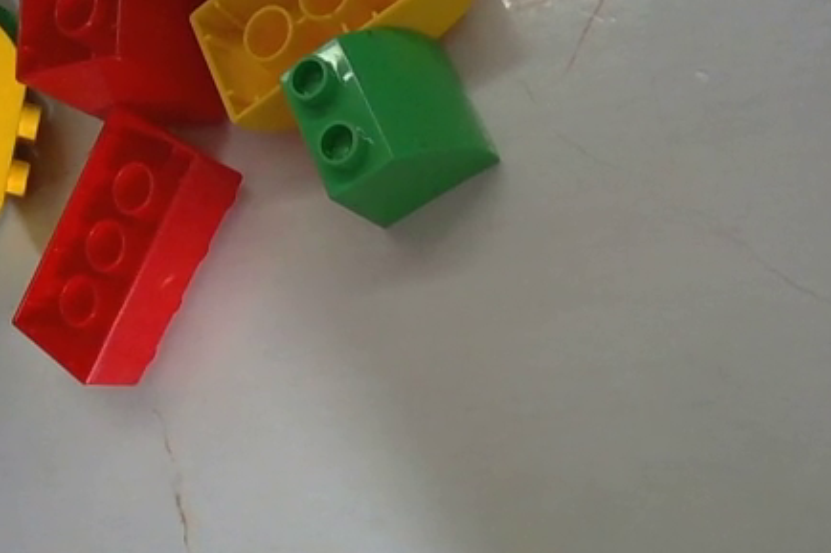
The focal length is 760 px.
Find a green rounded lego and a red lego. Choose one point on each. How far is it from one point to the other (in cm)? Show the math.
Green rounded lego: at (389, 121), depth ≈ 15.0 cm
Red lego: at (123, 272), depth ≈ 18.6 cm
Gap in the image plane ≈ 6.9 cm
Depth gap = 18.6 - 15.0 = 3.6 cm
Straight-line distance = √(gap in the image plane² + depth gap²) = √(6.9² + 3.6²) = 7.8 cm
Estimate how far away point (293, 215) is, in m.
0.19
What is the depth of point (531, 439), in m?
0.16
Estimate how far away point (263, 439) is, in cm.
19.0
